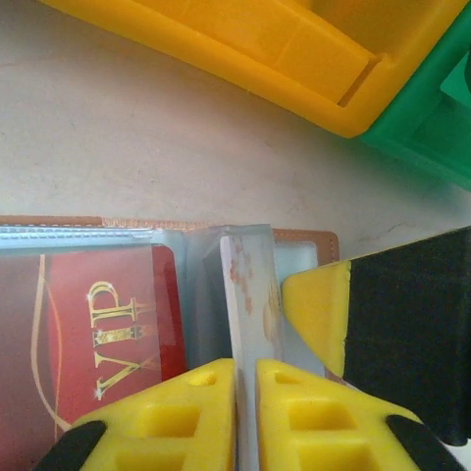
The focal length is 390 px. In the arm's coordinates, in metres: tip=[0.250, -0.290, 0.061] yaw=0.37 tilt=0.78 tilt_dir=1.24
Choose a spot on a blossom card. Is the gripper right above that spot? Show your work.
Blossom card: at (246, 285)
Going straight down, the gripper lands at: (196, 360)
Error right in the image: about 0.008 m
Error up in the image: about 0.023 m
Image right, in the arm's axes = (cos(yaw), sin(yaw)) = (cos(0.37), sin(0.37)) = (0.932, 0.362)
Image up, in the arm's axes = (-sin(yaw), cos(yaw)) = (-0.362, 0.932)
Move = error right * image right + error up * image up = 0.008 * (0.932, 0.362) + 0.023 * (-0.362, 0.932) = (-0.001, 0.024) m
Target = tip + move = (0.250, -0.290) + (-0.001, 0.024) = (0.249, -0.266) m
Length of the move = sqrt((-0.001)^2 + 0.024^2) = 0.024 m
Lined up (within 0.02 m)? 0.024 >= 0.02, so no
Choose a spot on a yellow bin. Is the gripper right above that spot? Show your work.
Yellow bin: at (249, 49)
Going straight down, the gripper lands at: (196, 360)
Error right in the image: about 0.008 m
Error up in the image: about 0.092 m
Image right, in the arm's axes = (cos(yaw), sin(yaw)) = (cos(0.37), sin(0.37)) = (0.932, 0.362)
Image up, in the arm's axes = (-sin(yaw), cos(yaw)) = (-0.362, 0.932)
Move = error right * image right + error up * image up = 0.008 * (0.932, 0.362) + 0.092 * (-0.362, 0.932) = (-0.026, 0.089) m
Target = tip + move = (0.250, -0.290) + (-0.026, 0.089) = (0.224, -0.201) m
Length of the move = sqrt((-0.026)^2 + 0.089^2) = 0.093 m
Lined up (within 0.02 m)? 0.093 >= 0.02, so no
